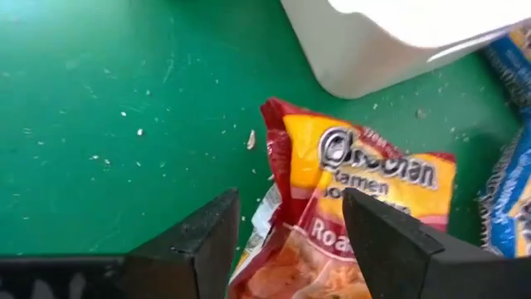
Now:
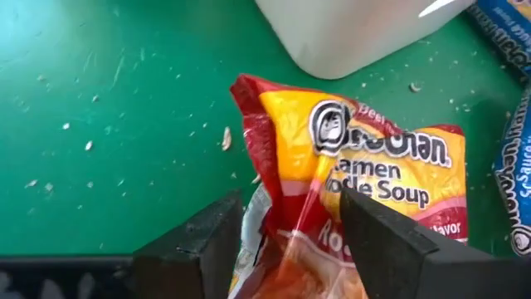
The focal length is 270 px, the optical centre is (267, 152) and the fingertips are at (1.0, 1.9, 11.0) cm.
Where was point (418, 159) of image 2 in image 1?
[407, 180]
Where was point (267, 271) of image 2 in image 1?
[271, 252]
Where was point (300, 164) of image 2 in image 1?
[307, 175]
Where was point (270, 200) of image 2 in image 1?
[280, 198]
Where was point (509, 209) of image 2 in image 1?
[481, 232]
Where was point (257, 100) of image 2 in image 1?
[281, 120]
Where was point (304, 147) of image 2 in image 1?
[312, 162]
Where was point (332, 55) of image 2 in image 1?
[350, 81]
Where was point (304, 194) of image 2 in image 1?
[306, 199]
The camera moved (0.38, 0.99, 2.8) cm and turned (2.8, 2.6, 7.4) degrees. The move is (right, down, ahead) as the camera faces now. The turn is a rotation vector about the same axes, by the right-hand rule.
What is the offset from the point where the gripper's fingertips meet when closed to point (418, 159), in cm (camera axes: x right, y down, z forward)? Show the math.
Same point in image 1: (407, 180)
Lens distortion: small
Corrected for the turn = (407, 180) rotated by (-2.8, -2.6, -7.4) degrees = (396, 175)
Shift in x = 396 - 418 = -22 px
Pixels from centre = 396 - 267 = 129 px
Depth = (focal length * move right - pixels from centre * move ahead) / shift = (270 * 0.38 - 129 * 2.8) / (-22) = (102.6 - 361.2) / (-22) = -258.6 / (-22) = 11.8 cm
Right of the camera = (x - centre x) * depth / focal length = (418 - 267) * 11.8 / 270 = 6.6 cm
Down from the camera = (y - centre y) * depth / focal length = (159 - 152) * 11.8 / 270 = 0.3 cm
From the fingertips = (right, down, depth) - fingertips = (6.6, 0.3, 11.8) - (1.0, 1.9, 11.0) = (5.6, -1.6, 0.8) cm
Would closing now pinch that exact spot? no
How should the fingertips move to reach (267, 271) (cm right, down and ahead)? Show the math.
Same point in image 1: (271, 252)
Lens distortion: small
Corrected for the turn = (271, 252) rotated by (-2.8, -2.6, -7.4) degrees = (273, 267)
Shift in x = 273 - 267 = 6 px, too small to triangulate
Depth ~ 9.6 cm
Right of the camera = (x - centre x) * depth / focal length = (267 - 267) * 9.6 / 270 = 0.0 cm
Down from the camera = (y - centre y) * depth / focal length = (271 - 152) * 9.6 / 270 = 4.2 cm
From the fingertips = (right, down, depth) - fingertips = (0.0, 4.2, 9.6) - (1.0, 1.9, 11.0) = (-1.0, 2.3, -1.4) cm
Would closing now pinch that exact spot? maybe
